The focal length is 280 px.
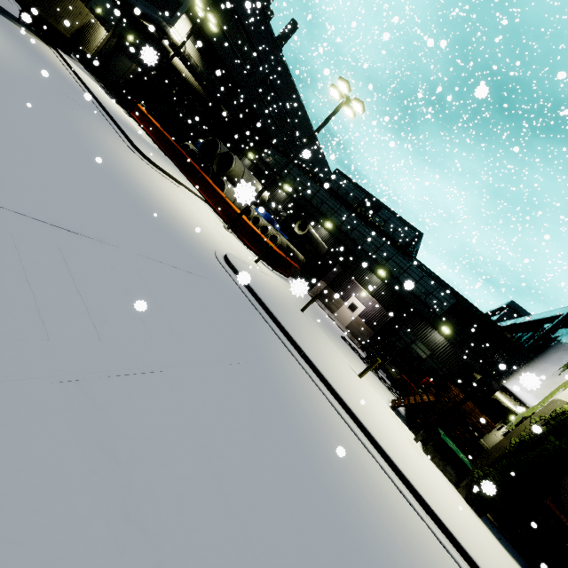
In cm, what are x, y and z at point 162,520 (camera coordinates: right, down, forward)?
(-108, 211, 253)

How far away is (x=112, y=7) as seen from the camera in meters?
27.6

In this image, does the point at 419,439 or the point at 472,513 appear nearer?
the point at 472,513

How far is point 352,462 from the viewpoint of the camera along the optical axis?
6305 millimetres

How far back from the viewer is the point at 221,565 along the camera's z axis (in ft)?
8.59

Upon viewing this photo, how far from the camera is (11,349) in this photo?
2.67m

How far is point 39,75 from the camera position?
38.0 feet

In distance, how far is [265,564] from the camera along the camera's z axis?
2.95m

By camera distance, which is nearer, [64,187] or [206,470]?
[206,470]

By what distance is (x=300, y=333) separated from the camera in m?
10.6

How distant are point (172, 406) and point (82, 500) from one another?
1.41 m

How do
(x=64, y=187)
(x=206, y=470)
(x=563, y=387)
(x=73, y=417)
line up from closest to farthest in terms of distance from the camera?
(x=73, y=417) → (x=206, y=470) → (x=64, y=187) → (x=563, y=387)

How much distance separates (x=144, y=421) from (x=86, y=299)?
6.25 feet

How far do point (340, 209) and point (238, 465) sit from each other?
76.8 ft

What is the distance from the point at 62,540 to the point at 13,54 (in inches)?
656

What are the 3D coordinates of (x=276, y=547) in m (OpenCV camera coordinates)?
(-0.09, 2.98, 3.21)

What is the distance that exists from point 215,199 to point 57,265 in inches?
608

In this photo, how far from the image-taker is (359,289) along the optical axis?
80.5 feet

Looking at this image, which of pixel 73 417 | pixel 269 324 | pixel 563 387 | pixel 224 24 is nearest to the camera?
pixel 73 417

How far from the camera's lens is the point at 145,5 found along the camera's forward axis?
25281 mm

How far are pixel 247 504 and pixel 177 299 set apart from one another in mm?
3838

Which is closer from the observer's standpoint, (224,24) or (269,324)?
(269,324)

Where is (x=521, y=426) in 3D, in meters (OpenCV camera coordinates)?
(8.86, 5.32, 10.60)
